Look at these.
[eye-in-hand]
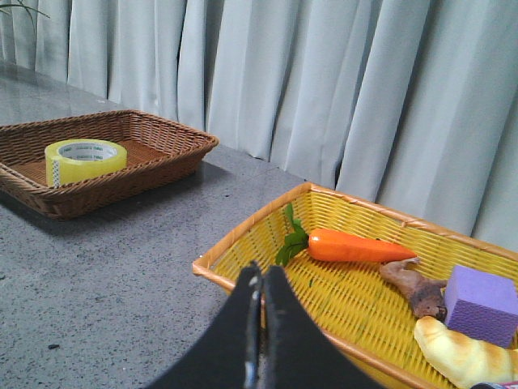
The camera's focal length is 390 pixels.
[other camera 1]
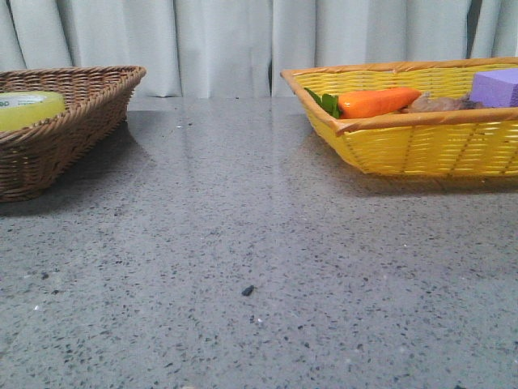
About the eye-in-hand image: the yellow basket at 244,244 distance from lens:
448 mm
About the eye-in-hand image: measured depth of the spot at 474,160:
613 mm
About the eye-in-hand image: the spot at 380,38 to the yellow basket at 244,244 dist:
405 mm
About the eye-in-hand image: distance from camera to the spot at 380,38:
628 mm
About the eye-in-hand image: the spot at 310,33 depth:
686 mm
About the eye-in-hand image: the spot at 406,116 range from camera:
678 mm
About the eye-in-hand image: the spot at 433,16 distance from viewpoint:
616 mm
